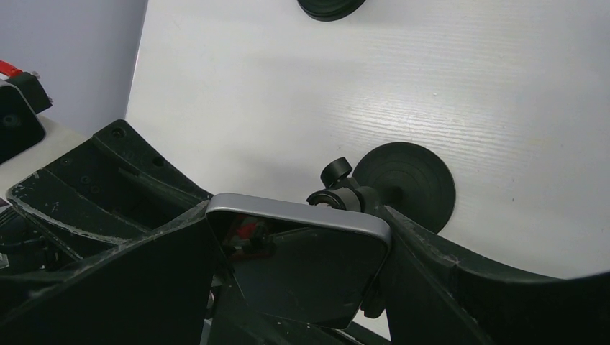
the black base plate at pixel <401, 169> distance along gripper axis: 13.8 cm
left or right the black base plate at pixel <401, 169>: right
